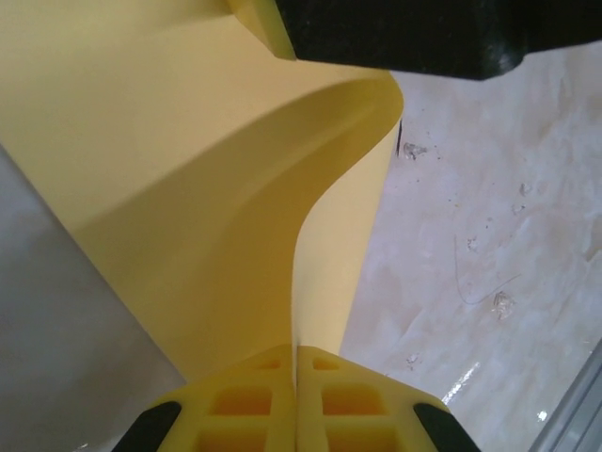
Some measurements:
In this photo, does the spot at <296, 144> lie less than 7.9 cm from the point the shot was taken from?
No.
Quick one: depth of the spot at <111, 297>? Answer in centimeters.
8.7 cm.
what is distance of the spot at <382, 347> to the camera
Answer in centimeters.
13.7 cm.
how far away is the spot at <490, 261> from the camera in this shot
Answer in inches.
6.6 in.
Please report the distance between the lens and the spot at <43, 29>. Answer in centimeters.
7.4 cm.
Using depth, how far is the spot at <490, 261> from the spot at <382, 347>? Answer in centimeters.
7.1 cm.
